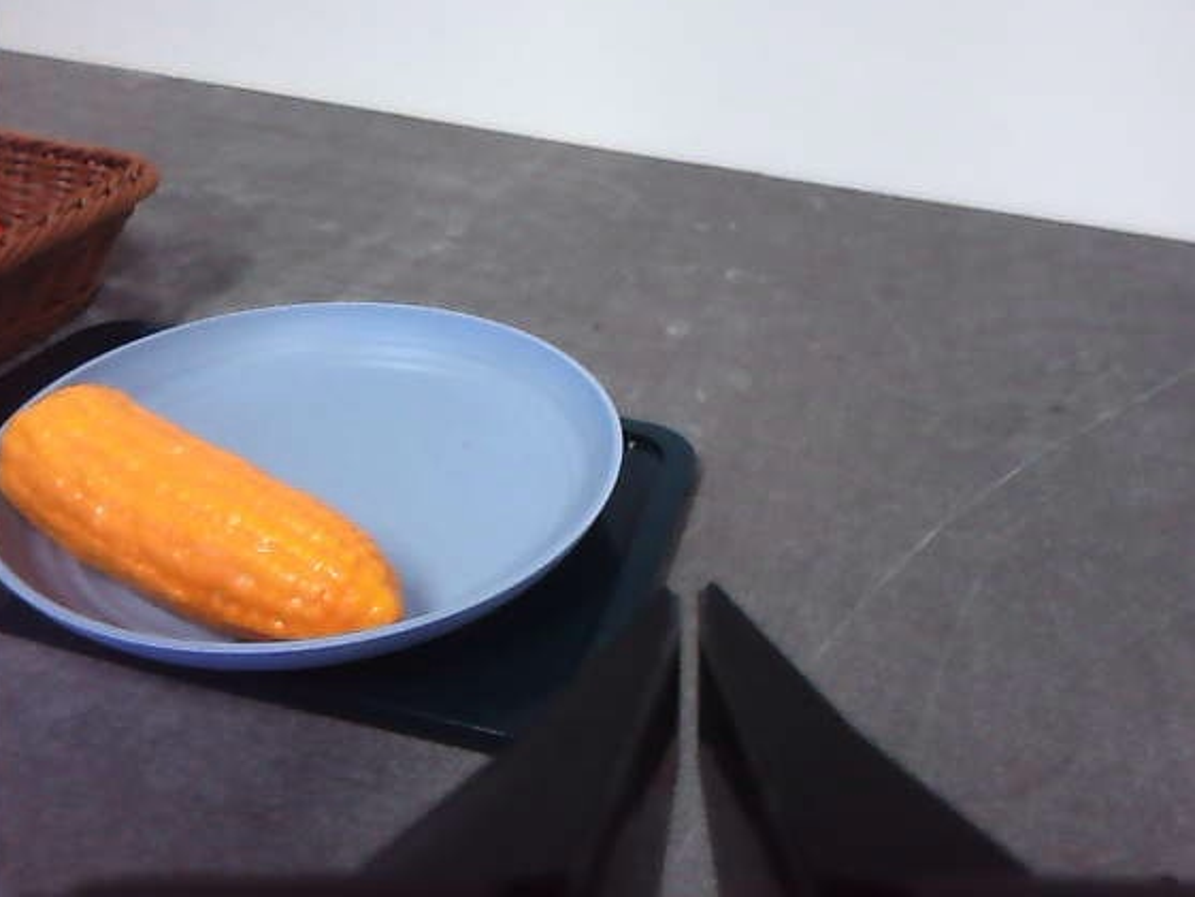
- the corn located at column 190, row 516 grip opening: 4.5 centimetres.
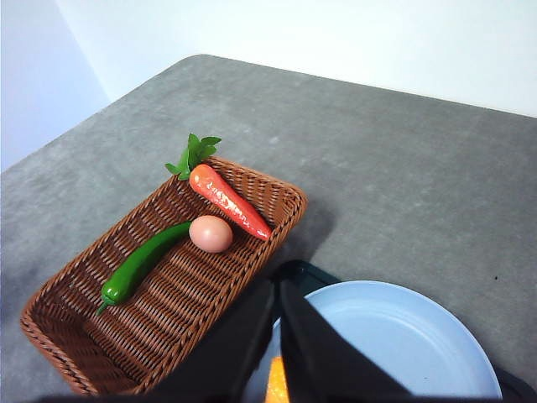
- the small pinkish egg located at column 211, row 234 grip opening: 5.3 centimetres.
